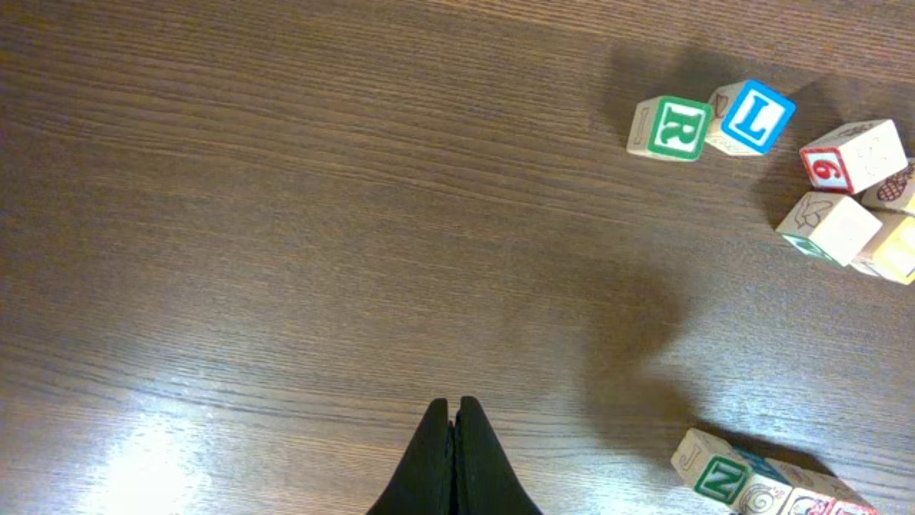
Could you tell me whether the blue-faced cube at (x=751, y=108) would fit into a gap 2.5 inches wide? True or false?
True.
Tell me the distance between the blue-faced cube at (x=751, y=108) and the neighbour cube at (x=855, y=156).
2.6 inches.
